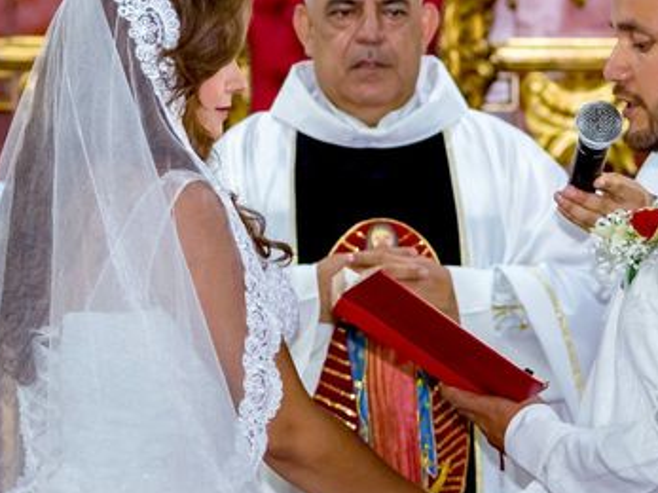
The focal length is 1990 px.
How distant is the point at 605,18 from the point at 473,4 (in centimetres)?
48

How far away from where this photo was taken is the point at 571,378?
172 inches

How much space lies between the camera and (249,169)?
4.78 meters

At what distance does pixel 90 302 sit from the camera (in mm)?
2942

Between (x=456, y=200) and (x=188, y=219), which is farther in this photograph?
(x=456, y=200)

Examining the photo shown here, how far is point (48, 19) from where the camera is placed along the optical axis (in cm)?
718

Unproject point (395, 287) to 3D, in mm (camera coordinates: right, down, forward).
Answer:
(116, 71, 3485)

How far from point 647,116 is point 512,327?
4.84ft

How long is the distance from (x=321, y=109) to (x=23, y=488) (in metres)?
1.91

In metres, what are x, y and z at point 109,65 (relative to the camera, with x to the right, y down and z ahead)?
(-0.33, -0.27, 3.00)

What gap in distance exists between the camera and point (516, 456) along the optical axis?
3.09m

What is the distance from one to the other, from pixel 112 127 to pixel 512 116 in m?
4.22

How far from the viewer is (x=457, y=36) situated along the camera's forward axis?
701 centimetres

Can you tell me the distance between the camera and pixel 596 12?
7099mm

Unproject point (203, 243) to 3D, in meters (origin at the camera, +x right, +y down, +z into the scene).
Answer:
(-0.19, 0.00, 2.97)

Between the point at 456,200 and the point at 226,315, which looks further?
the point at 456,200

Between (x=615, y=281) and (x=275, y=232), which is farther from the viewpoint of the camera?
(x=275, y=232)

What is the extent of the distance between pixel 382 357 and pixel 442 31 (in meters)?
2.78

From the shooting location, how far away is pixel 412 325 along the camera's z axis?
3539 millimetres

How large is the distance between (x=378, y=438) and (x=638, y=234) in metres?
1.53

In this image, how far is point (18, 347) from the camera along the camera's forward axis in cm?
303
